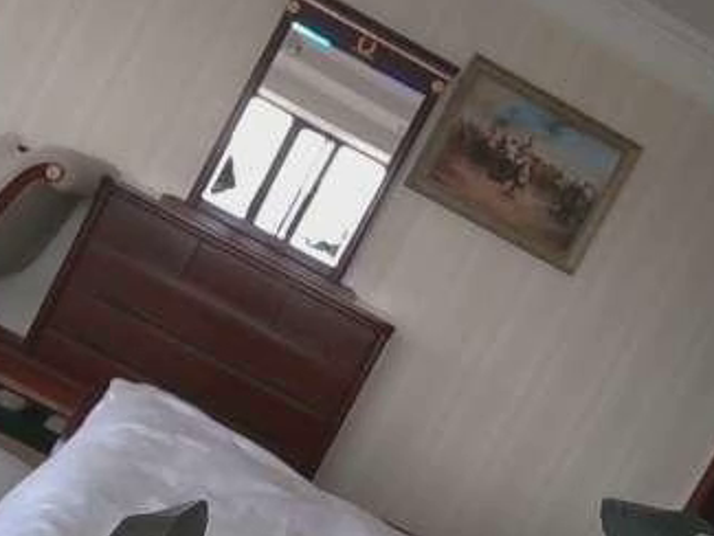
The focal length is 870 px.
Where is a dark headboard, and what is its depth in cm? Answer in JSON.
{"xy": [172, 302], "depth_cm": 307.9}
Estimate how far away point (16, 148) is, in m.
3.255
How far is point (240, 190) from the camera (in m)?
3.466
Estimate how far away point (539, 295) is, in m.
3.645
